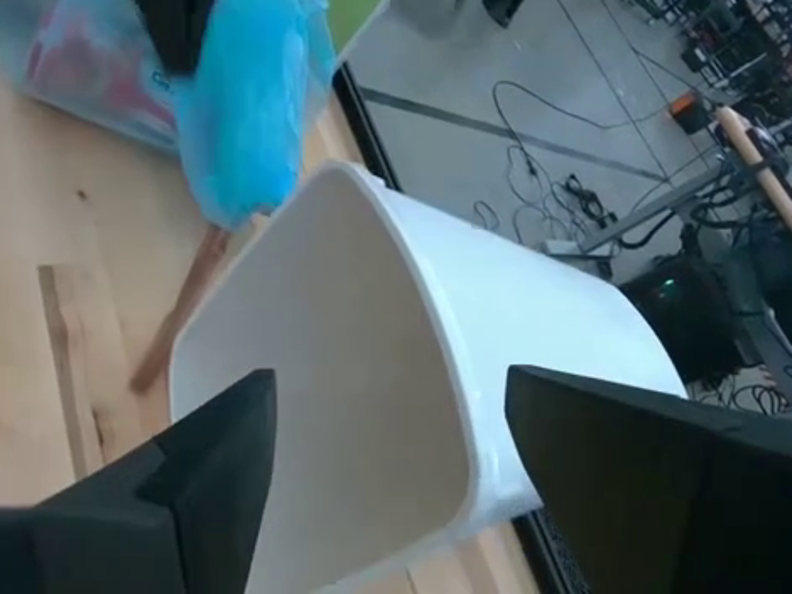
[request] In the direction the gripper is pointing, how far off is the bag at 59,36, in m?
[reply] 0.329 meters
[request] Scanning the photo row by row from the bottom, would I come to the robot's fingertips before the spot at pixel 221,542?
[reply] No
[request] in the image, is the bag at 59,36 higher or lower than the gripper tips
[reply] Higher
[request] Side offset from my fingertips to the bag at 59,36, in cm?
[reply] Left: 20.9 centimeters
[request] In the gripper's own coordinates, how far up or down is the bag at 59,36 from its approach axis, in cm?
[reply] Up: 9.2 centimeters
